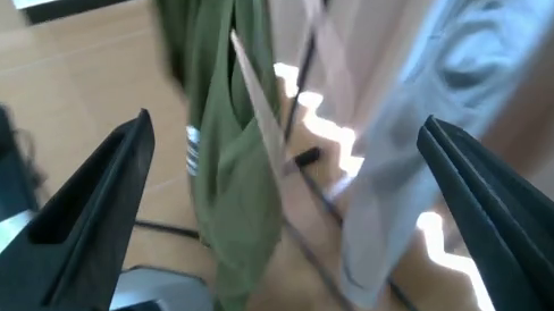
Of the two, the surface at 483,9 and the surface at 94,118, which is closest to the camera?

surface at 483,9

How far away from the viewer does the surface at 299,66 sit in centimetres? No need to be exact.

142

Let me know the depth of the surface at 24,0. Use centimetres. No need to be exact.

159

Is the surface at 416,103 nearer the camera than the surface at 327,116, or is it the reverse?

surface at 416,103

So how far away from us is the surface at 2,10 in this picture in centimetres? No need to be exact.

164

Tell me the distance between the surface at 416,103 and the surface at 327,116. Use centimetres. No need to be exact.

102

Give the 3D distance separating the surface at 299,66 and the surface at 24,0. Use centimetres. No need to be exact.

131

